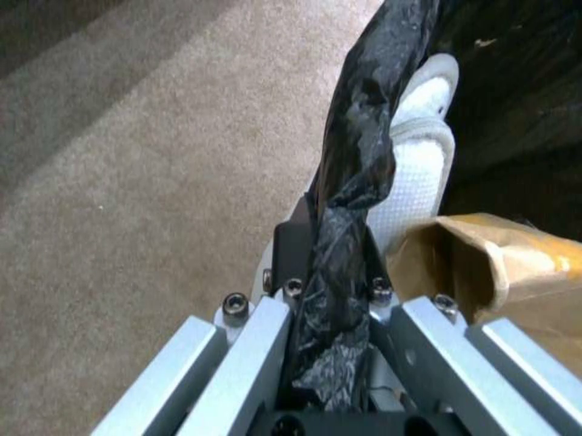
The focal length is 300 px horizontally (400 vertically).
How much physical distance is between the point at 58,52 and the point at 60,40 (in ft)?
0.066

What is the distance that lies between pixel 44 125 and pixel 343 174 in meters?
0.469

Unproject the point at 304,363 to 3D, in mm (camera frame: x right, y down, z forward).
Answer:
(4, 31, 84)

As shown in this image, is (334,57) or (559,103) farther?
(334,57)

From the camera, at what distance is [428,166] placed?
143mm

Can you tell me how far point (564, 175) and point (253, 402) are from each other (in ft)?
0.736

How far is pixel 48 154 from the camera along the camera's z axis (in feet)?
1.268

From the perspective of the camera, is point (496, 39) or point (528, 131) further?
point (528, 131)

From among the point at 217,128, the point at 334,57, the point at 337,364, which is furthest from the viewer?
the point at 334,57

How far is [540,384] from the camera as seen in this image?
0.067 metres

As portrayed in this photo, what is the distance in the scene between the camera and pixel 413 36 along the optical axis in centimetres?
10.8

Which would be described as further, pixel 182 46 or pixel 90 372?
pixel 182 46

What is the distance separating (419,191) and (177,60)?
1.563 ft

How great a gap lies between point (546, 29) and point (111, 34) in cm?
55.9

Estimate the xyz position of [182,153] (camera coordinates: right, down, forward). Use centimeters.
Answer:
(-15.8, -7.0, 43.9)

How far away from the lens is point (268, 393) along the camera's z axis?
3.04 inches

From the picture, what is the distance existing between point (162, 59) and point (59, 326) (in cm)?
33.6

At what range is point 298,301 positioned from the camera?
9.5cm

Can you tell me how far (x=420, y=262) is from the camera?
0.157 m

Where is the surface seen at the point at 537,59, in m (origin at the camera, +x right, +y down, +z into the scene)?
(0.136, -0.065, 0.163)

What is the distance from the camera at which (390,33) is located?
10.7cm

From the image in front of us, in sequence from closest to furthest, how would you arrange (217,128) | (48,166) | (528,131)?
(528,131) < (48,166) < (217,128)

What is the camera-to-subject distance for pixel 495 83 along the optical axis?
17.7cm
